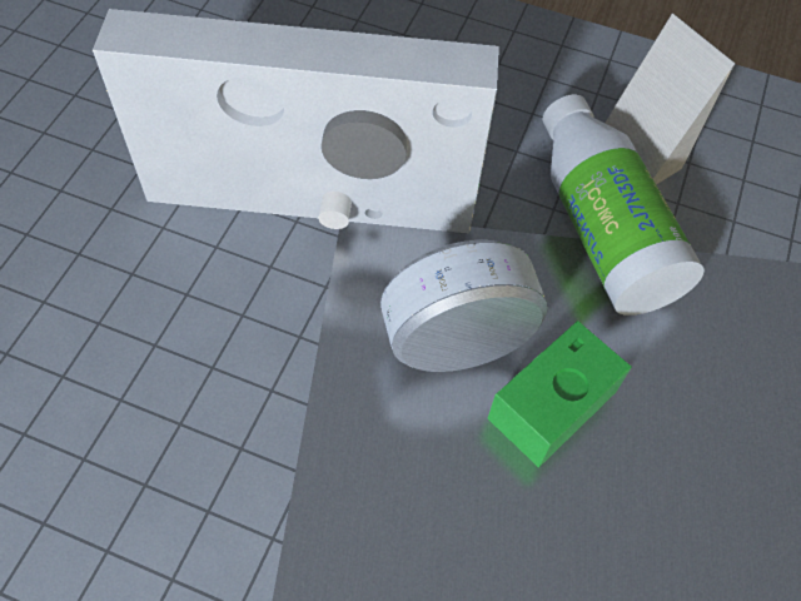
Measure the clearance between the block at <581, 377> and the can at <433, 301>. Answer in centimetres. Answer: around 1.0 centimetres
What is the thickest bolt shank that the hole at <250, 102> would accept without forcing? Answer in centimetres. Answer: around 3.6 centimetres
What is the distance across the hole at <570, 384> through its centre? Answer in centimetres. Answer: around 1.9 centimetres
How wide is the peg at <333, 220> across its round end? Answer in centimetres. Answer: around 1.8 centimetres
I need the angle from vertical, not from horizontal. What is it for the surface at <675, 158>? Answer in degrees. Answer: around 1°
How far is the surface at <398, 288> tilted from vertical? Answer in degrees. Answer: around 33°
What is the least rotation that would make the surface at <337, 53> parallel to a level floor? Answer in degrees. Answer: around 0°
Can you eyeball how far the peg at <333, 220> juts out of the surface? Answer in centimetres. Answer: around 1.5 centimetres
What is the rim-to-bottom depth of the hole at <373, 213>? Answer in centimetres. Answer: around 0.6 centimetres
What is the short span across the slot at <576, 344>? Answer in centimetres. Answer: around 0.5 centimetres
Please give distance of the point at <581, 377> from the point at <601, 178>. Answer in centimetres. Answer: around 12.2 centimetres
